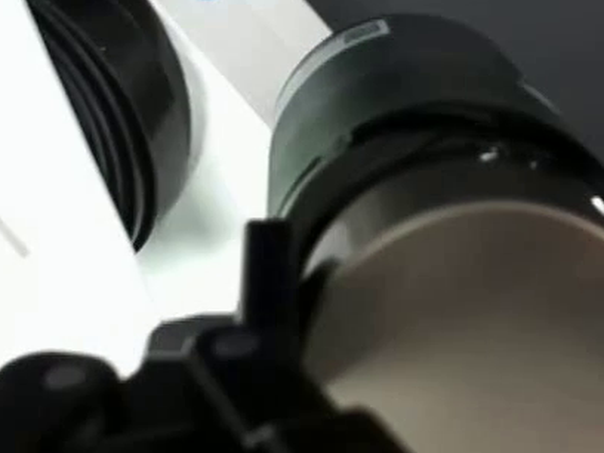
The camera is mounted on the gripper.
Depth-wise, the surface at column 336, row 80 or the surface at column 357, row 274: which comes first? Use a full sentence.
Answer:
Looking at the surface at column 336, row 80 and the surface at column 357, row 274, the camera sits closer to the surface at column 357, row 274.
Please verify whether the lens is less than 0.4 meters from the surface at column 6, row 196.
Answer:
no
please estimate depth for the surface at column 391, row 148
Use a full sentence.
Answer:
From where the picture was taken, the surface at column 391, row 148 is about 0.169 meters away.
